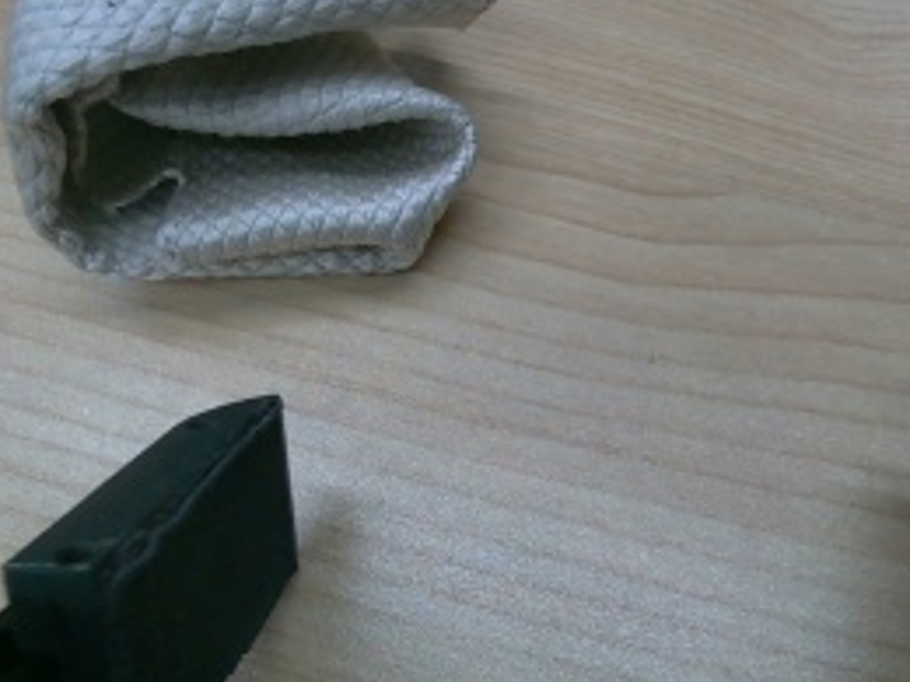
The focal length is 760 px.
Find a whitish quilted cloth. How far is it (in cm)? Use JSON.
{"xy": [236, 152], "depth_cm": 11.9}
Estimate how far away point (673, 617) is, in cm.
9.5
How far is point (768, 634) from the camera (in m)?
0.09
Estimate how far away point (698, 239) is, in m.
0.12
